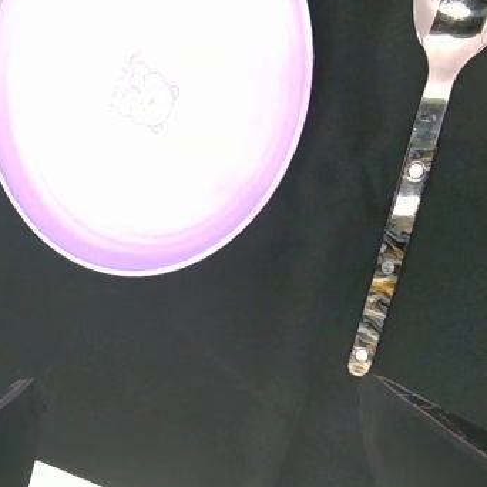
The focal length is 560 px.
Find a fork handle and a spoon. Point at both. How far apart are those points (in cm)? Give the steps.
Fork handle: at (432, 111), depth ≈ 26.5 cm
Spoon: at (460, 12), depth ≈ 25.1 cm
Difference across the image ≈ 4.1 cm
Depth difference = 26.5 - 25.1 = 1.4 cm
Distance = √(difference across the image² + depth difference²) = √(4.1² + 1.4²) = 4.3 cm
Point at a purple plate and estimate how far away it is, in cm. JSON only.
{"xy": [147, 98], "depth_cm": 32.1}
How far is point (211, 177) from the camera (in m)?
0.311
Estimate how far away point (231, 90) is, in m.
0.298
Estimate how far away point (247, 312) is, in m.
0.322
